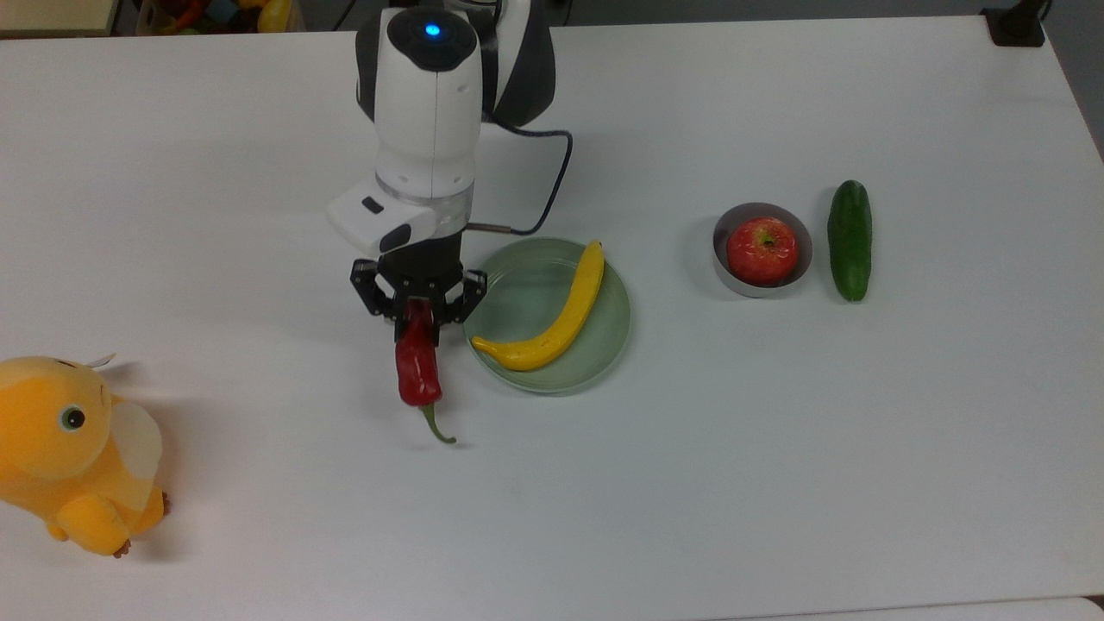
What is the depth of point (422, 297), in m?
0.781
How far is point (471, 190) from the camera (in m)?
0.682
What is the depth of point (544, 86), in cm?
69.8
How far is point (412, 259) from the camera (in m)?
0.711
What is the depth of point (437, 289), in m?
0.762
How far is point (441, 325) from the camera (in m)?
0.810
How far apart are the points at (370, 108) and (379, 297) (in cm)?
21.6
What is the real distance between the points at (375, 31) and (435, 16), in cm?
8.4
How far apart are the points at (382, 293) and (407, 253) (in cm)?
11.3
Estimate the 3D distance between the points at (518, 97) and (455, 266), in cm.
17.1
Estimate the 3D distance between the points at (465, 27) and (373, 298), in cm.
29.9
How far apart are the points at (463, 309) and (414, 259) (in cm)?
10.2
